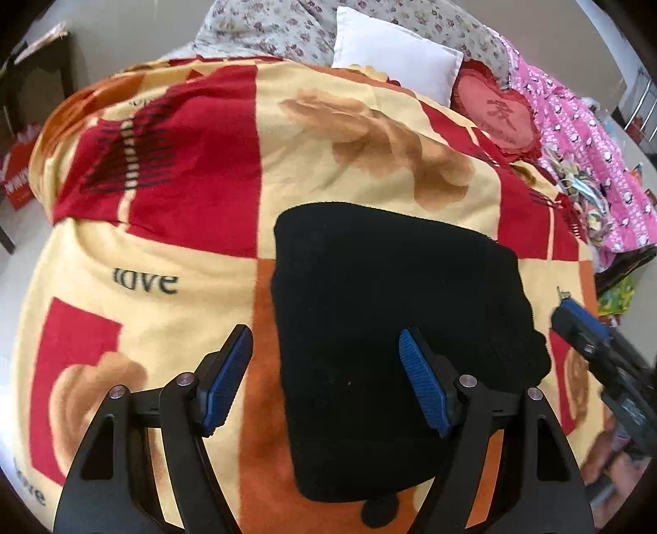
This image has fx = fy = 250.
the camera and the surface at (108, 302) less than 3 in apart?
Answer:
no
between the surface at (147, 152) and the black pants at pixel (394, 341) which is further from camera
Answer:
surface at (147, 152)
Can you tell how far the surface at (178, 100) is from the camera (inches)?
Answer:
6.3
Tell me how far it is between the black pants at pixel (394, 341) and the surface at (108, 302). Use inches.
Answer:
7.4
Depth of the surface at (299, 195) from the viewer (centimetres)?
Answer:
20.1
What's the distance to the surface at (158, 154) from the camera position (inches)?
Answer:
6.8
